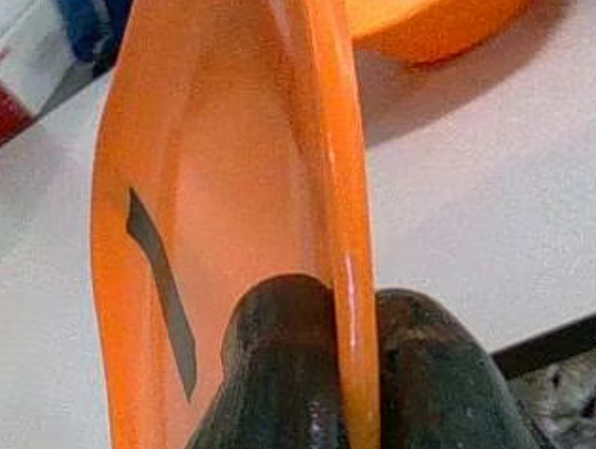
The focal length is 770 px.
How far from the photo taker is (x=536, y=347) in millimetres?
237

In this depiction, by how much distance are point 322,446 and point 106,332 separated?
0.639 feet

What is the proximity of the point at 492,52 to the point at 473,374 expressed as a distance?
328 millimetres

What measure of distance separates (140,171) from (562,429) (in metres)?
0.647

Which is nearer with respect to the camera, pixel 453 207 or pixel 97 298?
pixel 97 298

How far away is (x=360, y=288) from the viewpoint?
0.233 feet

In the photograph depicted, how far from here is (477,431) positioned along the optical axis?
63 millimetres

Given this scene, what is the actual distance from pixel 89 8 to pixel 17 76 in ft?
0.490

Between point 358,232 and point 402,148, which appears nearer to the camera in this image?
point 358,232

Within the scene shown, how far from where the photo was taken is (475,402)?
0.066 metres

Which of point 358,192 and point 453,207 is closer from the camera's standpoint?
point 358,192

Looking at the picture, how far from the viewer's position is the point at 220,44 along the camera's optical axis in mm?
150

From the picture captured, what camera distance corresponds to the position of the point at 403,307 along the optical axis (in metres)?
0.080

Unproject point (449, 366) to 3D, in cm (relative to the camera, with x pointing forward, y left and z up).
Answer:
(6.9, -1.4, -1.3)

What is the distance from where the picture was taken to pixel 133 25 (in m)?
0.196

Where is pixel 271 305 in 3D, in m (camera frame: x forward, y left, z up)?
(0.077, 0.003, -0.008)

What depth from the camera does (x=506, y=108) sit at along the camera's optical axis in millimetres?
332
